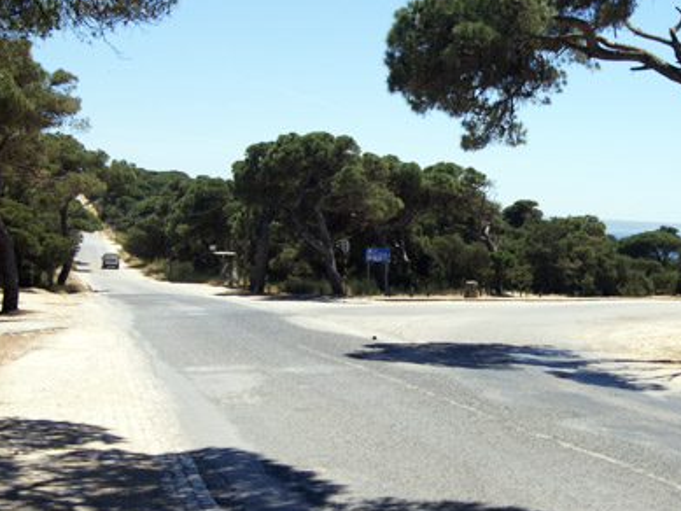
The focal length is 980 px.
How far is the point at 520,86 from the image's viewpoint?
19.1m

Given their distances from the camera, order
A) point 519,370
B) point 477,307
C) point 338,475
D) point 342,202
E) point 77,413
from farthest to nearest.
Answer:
point 342,202
point 477,307
point 519,370
point 77,413
point 338,475

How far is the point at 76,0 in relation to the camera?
11781 millimetres

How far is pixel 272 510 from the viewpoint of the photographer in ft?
22.2

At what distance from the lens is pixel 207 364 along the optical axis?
16035 millimetres

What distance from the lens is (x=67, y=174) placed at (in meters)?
41.2

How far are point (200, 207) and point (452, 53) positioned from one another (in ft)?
188

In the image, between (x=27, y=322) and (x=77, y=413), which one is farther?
(x=27, y=322)

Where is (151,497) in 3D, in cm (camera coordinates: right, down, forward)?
(-131, 171, 725)

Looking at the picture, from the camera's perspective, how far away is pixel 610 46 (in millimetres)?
17776

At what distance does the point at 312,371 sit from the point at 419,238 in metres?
38.5

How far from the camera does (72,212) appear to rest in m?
70.0

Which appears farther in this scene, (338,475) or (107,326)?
(107,326)

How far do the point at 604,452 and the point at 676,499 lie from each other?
5.87 feet

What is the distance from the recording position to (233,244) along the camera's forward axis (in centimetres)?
6133

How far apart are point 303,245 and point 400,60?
111ft

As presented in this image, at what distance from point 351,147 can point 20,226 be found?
14.9 meters

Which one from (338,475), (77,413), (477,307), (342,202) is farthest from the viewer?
(342,202)

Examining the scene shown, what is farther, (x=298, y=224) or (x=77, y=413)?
(x=298, y=224)

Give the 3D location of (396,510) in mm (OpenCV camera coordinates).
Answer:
(379, 1702, 6579)

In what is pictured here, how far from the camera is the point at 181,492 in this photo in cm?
740

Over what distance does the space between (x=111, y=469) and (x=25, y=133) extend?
22.5 metres

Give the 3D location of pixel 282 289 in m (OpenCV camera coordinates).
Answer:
(-2.91, 1.78, 52.55)
